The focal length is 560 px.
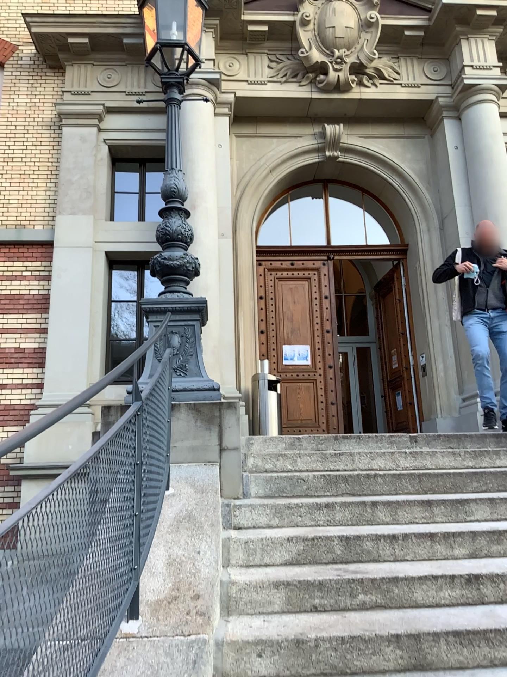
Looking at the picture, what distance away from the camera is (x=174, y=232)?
414cm

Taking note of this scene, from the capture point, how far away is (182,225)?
4184mm

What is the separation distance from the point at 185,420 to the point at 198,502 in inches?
25.5

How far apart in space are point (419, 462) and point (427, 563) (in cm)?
120

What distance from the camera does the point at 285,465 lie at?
3.62 m

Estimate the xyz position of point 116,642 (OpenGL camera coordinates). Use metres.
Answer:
(-0.45, -1.04, -1.87)

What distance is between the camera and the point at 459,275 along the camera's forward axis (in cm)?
480

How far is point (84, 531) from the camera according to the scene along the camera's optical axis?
164cm

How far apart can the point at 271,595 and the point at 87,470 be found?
1.12m

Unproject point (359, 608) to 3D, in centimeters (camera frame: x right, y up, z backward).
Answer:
(43, -113, -228)

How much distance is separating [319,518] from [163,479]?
0.99m

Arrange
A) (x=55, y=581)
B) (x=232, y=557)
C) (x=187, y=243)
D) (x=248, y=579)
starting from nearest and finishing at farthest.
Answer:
(x=55, y=581)
(x=248, y=579)
(x=232, y=557)
(x=187, y=243)

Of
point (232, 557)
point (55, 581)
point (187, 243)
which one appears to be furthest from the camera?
point (187, 243)

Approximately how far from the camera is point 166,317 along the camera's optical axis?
12.7 feet

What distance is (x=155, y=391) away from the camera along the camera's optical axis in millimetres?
2391

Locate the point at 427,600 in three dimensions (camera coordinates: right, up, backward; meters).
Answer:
(0.75, -1.14, -2.38)

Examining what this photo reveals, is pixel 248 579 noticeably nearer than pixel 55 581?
No

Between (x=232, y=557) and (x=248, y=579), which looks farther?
(x=232, y=557)

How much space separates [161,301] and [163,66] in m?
2.08

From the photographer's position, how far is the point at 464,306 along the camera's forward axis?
15.6 ft

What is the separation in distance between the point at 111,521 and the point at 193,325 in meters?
2.19

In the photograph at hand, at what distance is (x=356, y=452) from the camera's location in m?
3.86
